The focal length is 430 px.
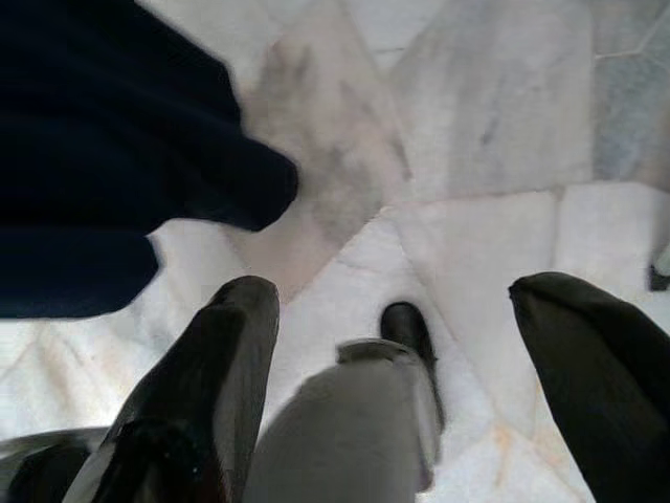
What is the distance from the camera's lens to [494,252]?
1.924 ft

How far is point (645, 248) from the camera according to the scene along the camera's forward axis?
55.2cm

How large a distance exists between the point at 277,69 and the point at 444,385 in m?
0.532

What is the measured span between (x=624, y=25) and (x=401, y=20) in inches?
11.44

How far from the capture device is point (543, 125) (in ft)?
1.876

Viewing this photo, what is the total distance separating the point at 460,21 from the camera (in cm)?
59.0

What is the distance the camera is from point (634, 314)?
2.77 inches

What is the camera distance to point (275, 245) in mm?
651

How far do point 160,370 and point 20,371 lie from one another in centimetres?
94.2

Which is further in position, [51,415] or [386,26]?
[51,415]

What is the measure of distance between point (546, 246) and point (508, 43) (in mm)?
284

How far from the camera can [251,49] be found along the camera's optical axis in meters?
0.657

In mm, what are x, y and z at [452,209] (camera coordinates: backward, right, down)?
(-596, 164, -48)

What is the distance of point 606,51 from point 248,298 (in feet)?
2.159

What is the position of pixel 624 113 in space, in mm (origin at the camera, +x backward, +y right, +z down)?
(-554, 379, -170)

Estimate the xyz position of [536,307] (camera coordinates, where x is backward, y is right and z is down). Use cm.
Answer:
(-8.8, 4.2, 1.4)

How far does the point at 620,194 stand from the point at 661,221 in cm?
6.1

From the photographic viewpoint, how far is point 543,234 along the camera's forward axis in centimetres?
57.4

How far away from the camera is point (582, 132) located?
1.847 ft

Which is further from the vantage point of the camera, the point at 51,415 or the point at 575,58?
the point at 51,415
